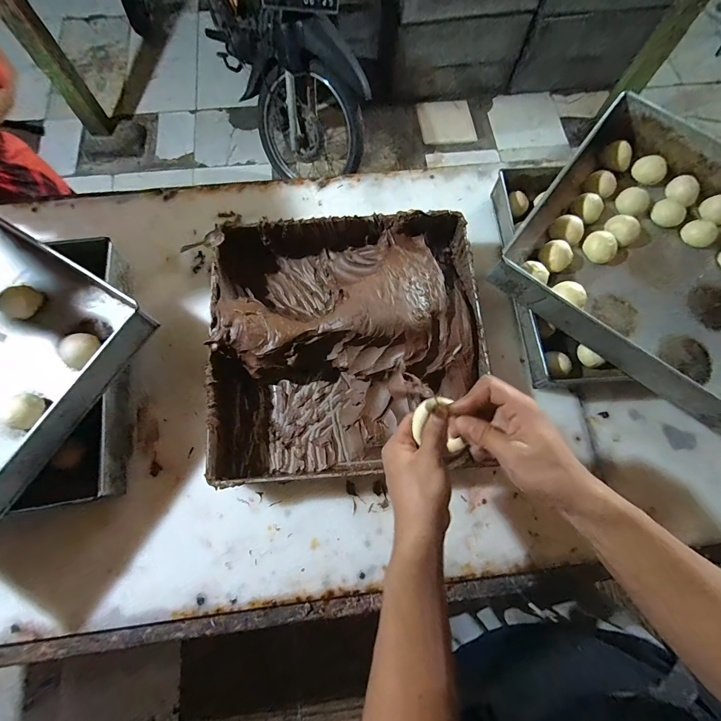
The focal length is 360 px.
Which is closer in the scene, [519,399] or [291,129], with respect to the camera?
[519,399]

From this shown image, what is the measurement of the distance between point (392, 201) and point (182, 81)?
210.4 cm

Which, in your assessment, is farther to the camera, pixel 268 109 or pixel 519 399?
pixel 268 109

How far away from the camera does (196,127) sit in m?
1.918

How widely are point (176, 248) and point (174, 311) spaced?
128 mm

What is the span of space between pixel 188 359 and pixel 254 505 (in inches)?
10.32

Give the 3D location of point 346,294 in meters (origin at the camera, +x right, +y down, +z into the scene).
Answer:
(-0.022, -0.103, 0.558)

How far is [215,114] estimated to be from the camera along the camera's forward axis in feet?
6.390

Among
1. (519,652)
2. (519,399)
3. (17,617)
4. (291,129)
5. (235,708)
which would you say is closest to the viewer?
(519,399)

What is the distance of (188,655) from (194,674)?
0.197 ft

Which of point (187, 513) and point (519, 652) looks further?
point (187, 513)

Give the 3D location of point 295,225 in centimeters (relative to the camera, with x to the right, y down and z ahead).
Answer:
(-10.8, -22.4, 59.7)

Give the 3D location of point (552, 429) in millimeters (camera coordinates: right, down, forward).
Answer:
(182, 65, 341)

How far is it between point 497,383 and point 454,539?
300mm

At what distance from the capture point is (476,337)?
0.556 m

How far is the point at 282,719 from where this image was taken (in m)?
1.191

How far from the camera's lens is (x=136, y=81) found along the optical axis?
2038 mm

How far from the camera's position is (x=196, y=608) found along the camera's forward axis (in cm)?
50.2

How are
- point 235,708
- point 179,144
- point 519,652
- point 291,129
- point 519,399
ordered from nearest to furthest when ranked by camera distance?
point 519,399
point 519,652
point 235,708
point 291,129
point 179,144

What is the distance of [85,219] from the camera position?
0.664 metres

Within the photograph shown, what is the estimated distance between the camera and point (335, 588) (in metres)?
0.517

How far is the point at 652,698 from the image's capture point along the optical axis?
1.142ft

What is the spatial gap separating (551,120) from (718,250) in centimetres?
194.2
